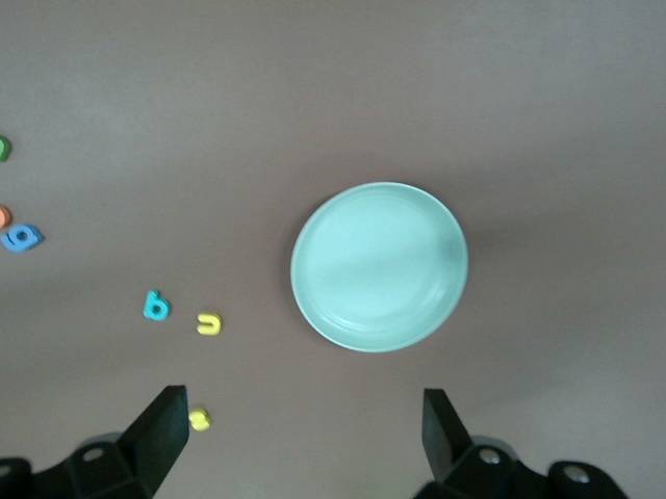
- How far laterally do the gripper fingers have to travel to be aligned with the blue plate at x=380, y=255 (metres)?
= right by 0.065
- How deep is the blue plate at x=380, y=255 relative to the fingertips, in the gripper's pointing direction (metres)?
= 0.305
